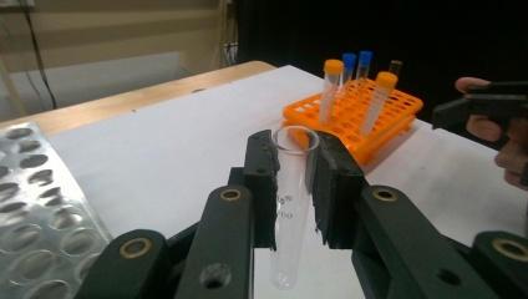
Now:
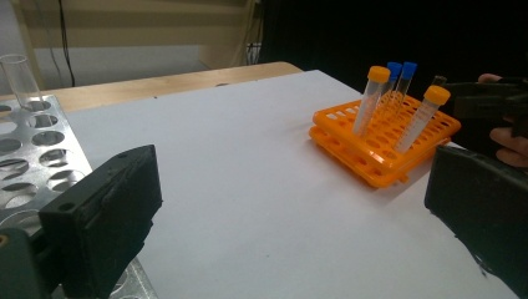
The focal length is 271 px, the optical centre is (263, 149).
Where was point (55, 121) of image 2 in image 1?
[38, 145]
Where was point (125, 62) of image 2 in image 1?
[104, 77]
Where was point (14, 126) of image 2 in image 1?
[2, 154]
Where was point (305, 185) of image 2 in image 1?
hidden
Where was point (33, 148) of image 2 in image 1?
[21, 172]
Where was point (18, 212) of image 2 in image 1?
[16, 227]
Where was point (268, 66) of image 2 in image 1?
[242, 67]
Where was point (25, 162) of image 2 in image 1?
[16, 185]
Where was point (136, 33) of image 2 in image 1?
[111, 46]
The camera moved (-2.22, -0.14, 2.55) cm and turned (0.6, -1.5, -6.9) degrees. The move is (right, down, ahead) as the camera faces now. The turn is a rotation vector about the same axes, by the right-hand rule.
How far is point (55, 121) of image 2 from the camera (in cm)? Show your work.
Same point in image 1: (38, 145)
Lens distortion: small
With the camera's turn undone = (38, 145) rotated by (-0.6, 1.5, 6.9) degrees = (52, 122)
Disparity in x = 52 - 55 = -3 px, too small to triangulate
Depth by eye: about 20.0 cm
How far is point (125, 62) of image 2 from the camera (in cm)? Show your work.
Same point in image 1: (104, 77)
Lens distortion: small
With the camera's turn undone = (104, 77) rotated by (-0.6, 1.5, 6.9) degrees = (123, 63)
Disparity in x = 123 - 125 = -2 px, too small to triangulate
Depth by eye: about 198.2 cm
